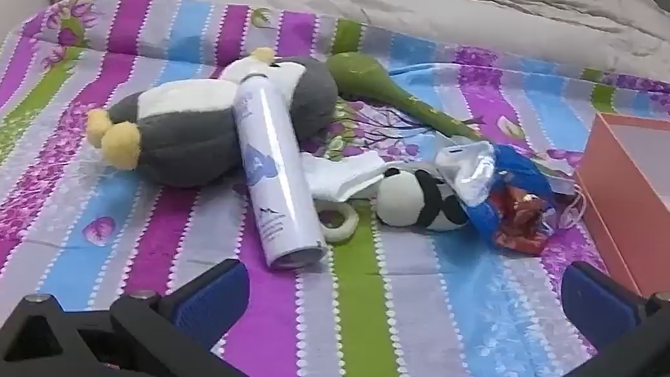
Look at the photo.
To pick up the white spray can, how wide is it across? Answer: 58 millimetres.
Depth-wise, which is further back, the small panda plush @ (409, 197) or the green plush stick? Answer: The green plush stick.
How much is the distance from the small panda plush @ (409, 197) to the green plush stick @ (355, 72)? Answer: 313 millimetres.
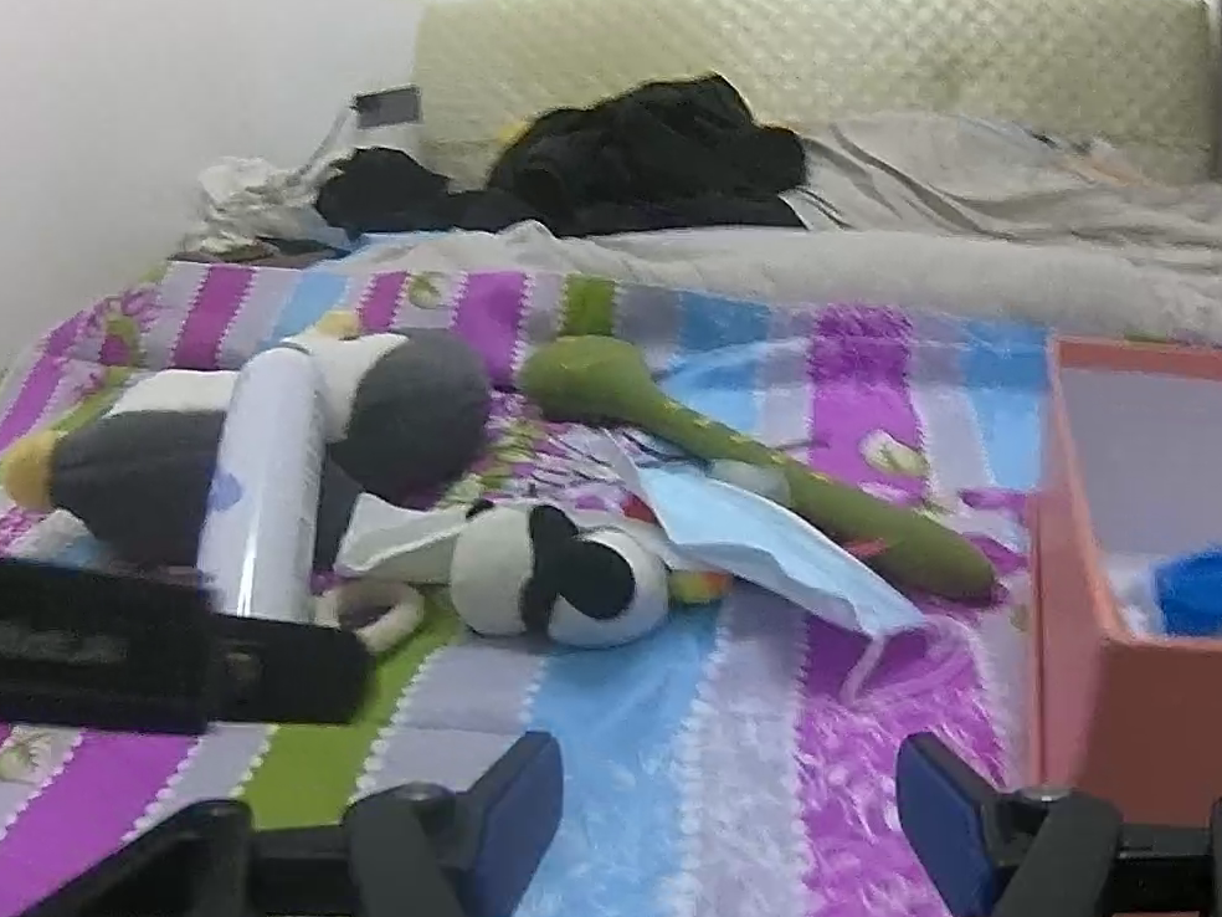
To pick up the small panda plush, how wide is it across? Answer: 59 millimetres.
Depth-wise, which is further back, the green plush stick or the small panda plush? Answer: The green plush stick.
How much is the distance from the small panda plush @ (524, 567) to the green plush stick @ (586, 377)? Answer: 303 millimetres.
